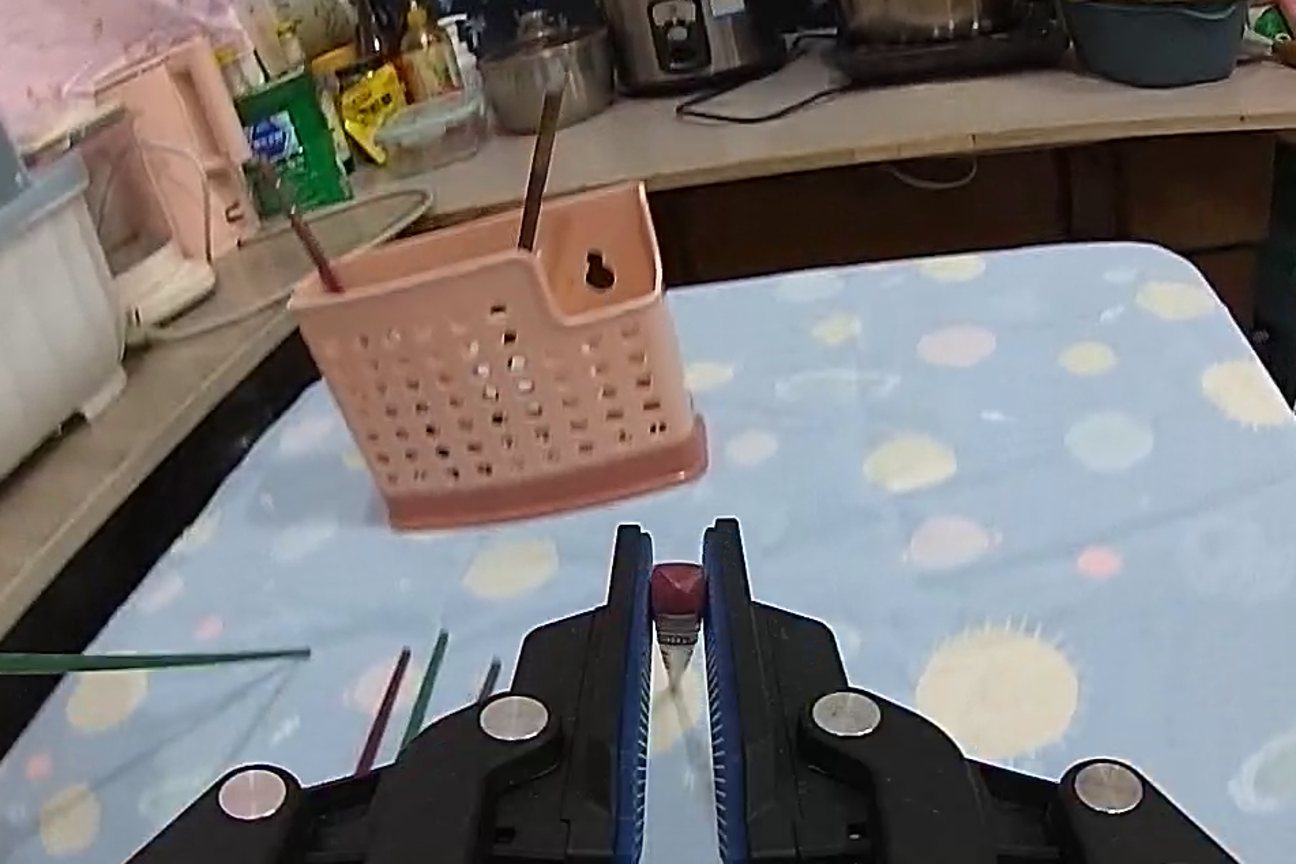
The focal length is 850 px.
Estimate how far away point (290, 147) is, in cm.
92.2
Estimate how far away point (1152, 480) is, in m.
0.345
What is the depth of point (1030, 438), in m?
0.397
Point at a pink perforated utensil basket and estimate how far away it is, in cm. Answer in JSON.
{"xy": [495, 379], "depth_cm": 40.7}
